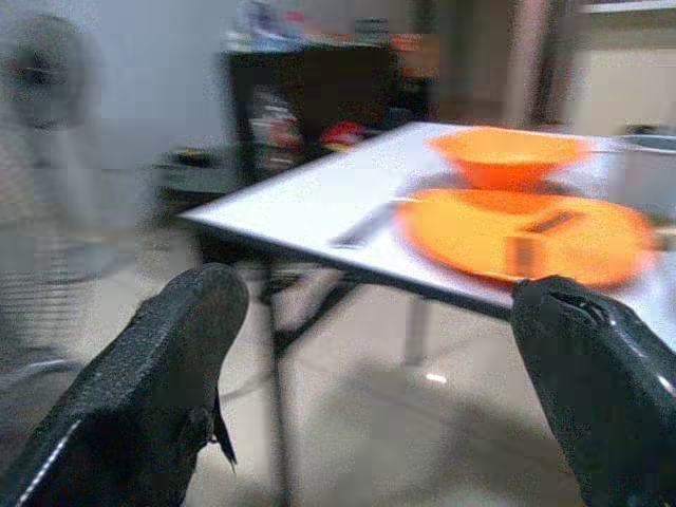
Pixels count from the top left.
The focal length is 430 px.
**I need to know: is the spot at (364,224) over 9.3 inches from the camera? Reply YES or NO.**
YES

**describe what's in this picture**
A blurry wrist-camera view shows two black gripper fingers in front of a white table with an orange bowl and an orange plate on it, with a fan off to the left and a pale floor below.

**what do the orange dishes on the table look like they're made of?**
They look like they're made of plastic.

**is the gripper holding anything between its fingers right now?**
No, there's nothing held between the fingers.

